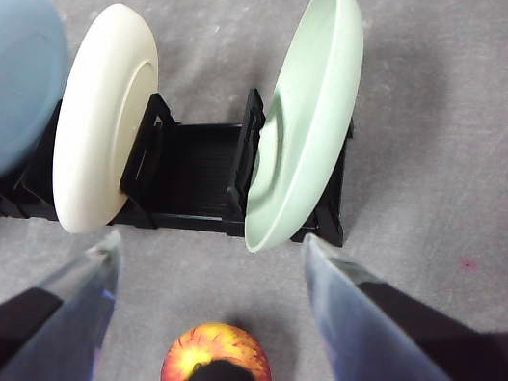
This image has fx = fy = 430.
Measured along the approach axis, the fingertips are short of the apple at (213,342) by 11.1 centimeters.
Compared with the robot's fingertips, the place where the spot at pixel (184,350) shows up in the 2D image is lower.
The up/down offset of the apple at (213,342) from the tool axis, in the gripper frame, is 14.3 centimeters down.
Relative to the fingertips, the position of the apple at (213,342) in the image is lower.
